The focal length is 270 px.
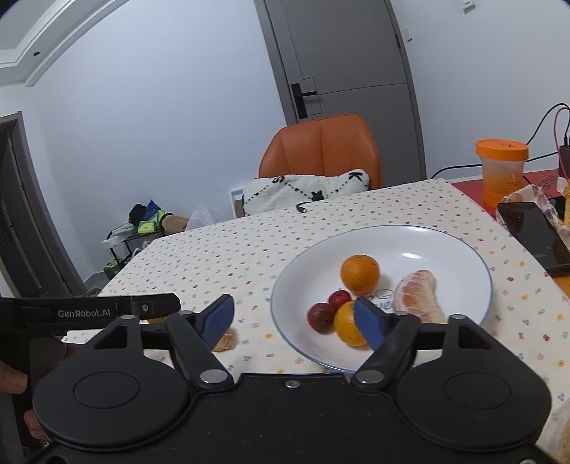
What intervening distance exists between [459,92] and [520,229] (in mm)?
1096

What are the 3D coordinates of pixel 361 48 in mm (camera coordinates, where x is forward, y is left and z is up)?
(1364, -444, 1212)

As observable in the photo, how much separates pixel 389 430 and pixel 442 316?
0.651ft

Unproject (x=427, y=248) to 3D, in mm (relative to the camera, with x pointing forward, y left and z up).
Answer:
(272, -151, -14)

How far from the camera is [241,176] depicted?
5.873ft

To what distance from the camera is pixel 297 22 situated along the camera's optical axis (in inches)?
51.45

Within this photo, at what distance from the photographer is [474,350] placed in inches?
2.30

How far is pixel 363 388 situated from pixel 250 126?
1.787 m

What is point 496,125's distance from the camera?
77.0 centimetres

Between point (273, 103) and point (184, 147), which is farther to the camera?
point (184, 147)

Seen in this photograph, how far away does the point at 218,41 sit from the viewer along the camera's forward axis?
4.515 ft

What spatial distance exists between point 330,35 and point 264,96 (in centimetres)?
60.3

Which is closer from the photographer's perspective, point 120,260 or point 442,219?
point 442,219

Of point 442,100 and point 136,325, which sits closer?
point 136,325

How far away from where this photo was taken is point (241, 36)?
1.366 metres

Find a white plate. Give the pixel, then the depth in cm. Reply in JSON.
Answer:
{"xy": [488, 285], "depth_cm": 17.6}

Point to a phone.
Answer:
(534, 235)

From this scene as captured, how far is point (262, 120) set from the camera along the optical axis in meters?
1.627

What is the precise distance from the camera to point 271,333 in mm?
256

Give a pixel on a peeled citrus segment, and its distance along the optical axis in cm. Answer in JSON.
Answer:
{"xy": [420, 299], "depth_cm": 21.0}
